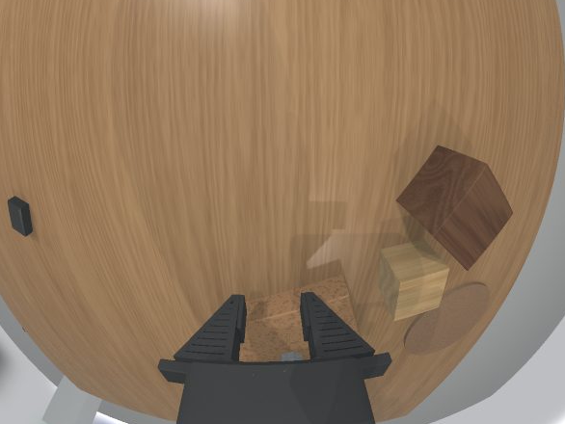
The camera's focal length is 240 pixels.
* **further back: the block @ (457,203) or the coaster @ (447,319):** the coaster
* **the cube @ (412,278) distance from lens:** 11.6 centimetres
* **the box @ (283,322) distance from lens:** 14.3 centimetres
